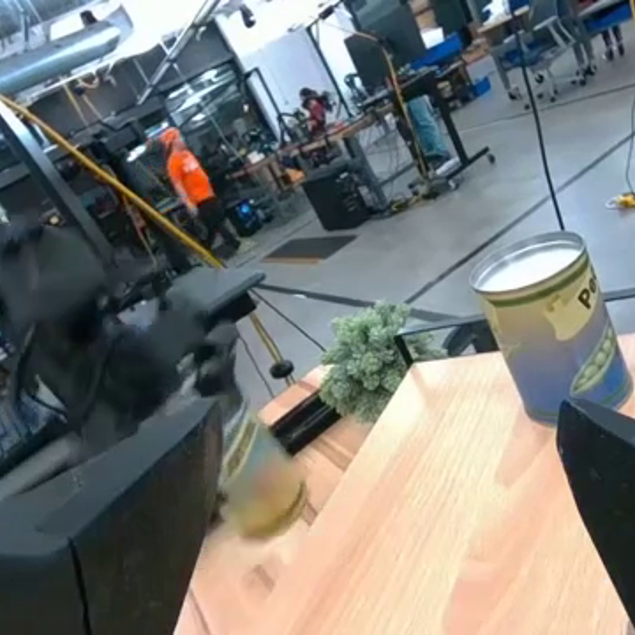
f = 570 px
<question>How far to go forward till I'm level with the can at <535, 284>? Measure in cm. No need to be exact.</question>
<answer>approximately 19 cm</answer>
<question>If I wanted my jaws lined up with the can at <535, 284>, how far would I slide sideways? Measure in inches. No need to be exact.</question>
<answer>right 4 in</answer>
